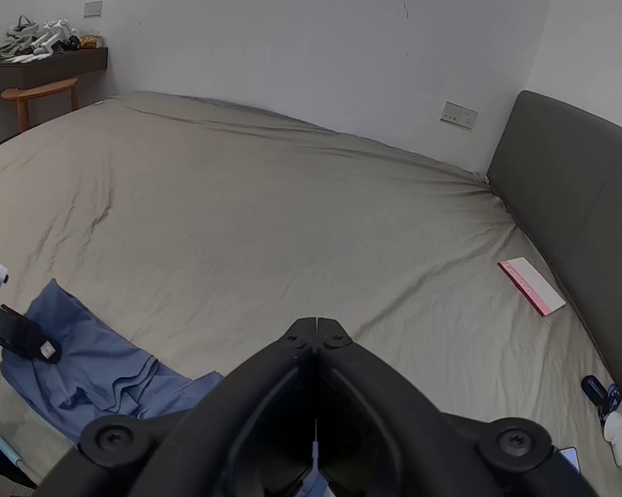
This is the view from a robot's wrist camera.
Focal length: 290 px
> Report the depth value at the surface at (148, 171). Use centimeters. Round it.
72 centimeters.
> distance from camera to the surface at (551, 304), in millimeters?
Its depth is about 616 millimeters.
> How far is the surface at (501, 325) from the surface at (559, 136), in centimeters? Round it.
Straight line: 76 centimeters.
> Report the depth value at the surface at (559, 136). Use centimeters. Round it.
74 centimeters from the camera.
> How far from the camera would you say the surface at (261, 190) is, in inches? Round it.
The surface at (261, 190) sits about 31 inches away.
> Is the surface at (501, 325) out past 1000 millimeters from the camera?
No.
